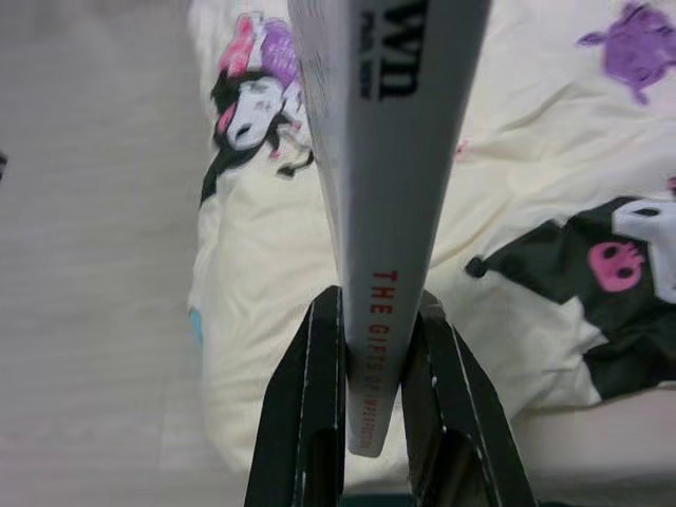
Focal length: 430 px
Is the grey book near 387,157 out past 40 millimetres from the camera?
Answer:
Yes.
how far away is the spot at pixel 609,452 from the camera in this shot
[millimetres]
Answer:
311 millimetres.
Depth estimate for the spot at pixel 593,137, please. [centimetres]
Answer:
38.8 centimetres.
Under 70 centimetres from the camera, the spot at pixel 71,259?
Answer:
No.
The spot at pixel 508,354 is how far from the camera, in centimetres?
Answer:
32.0 centimetres.
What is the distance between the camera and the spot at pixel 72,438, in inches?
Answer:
31.1 inches.
